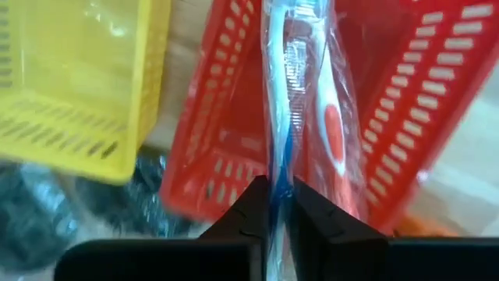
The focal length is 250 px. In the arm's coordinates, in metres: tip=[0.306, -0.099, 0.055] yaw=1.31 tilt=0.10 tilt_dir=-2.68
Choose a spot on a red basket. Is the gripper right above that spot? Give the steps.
Red basket: at (423, 51)
Where the gripper would land: (276, 142)
Error right in the picture ≈ 0.076 m
Error up in the picture ≈ 0.057 m
Picture right, in the arm's axes = (cos(yaw), sin(yaw)) = (cos(1.31), sin(1.31)) = (0.258, 0.966)
Picture up, in the arm's axes = (-sin(yaw), cos(yaw)) = (-0.966, 0.258)
Move = error right × picture right + error up × picture up = 0.076 × (0.258, 0.966) + 0.057 × (-0.966, 0.258) = (-0.035, 0.088) m
Target = tip + move = (0.306, -0.099) + (-0.035, 0.088) = (0.271, -0.011) m
Distance to move = √((-0.035)² + 0.088²) = 0.095 m
Lined up (within 0.02 m)? 0.095 ≥ 0.02, so no
